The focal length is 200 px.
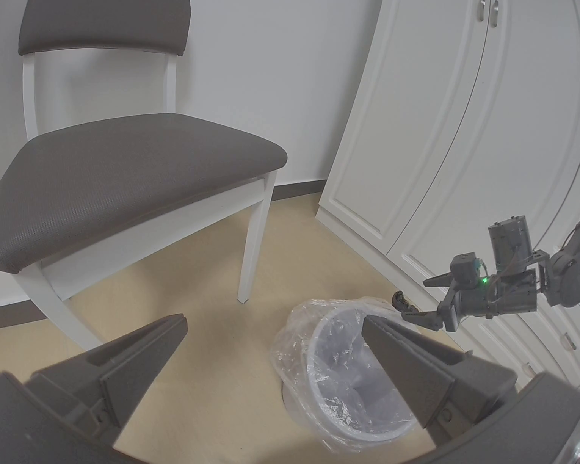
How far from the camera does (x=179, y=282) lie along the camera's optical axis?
53.1 cm

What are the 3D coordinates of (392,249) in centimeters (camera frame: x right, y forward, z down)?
(40.5, 73.5, 7.1)

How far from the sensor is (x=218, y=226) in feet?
2.56

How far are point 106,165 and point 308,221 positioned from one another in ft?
2.94

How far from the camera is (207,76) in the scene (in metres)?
0.47

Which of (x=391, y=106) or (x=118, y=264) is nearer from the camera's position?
(x=118, y=264)

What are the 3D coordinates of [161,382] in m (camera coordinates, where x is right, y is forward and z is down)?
(-0.275, 0.316, 0.340)

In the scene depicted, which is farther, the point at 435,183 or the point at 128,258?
the point at 435,183

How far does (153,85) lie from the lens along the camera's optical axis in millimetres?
390

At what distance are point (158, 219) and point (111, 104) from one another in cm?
51.5

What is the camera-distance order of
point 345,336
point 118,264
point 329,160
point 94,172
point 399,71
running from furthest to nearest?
point 329,160 → point 399,71 → point 345,336 → point 118,264 → point 94,172

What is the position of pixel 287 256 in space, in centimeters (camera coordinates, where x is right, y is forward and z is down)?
(-1.1, 75.6, 9.2)

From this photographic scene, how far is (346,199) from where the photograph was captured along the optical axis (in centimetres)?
84.4

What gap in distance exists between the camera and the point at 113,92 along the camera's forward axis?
1.070 feet

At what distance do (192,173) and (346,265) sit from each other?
73.2cm

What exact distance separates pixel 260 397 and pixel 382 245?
2.207 ft

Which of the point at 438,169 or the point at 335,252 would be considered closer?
the point at 438,169

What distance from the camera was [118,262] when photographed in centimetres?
14.9

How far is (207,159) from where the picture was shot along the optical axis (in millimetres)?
196

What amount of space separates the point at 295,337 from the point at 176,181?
28.2 cm

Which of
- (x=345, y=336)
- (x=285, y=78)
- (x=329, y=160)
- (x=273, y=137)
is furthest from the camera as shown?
(x=329, y=160)

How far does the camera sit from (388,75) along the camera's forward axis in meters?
0.54

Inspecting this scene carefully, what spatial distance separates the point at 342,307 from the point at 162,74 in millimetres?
734
